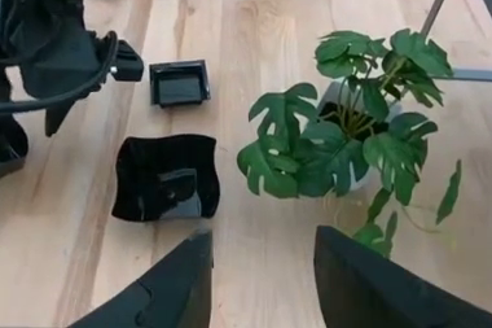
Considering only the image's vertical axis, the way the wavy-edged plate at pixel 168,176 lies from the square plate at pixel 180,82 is down.
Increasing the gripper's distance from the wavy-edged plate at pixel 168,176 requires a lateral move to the right.
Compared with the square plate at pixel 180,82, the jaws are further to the right in the image.
